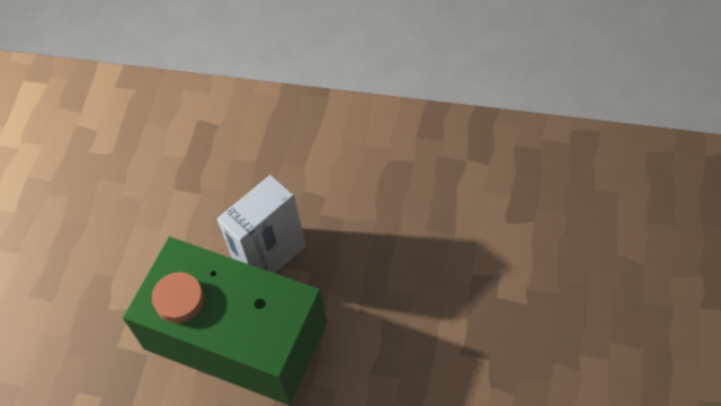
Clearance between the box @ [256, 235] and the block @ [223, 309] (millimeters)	8
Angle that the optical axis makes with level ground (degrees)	59
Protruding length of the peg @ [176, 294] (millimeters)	11
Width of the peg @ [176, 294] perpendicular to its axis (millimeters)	39
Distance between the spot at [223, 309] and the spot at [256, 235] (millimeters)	67
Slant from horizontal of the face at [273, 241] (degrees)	90
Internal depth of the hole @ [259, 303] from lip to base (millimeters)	7
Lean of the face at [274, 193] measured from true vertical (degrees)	90
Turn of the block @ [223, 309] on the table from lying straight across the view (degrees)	22
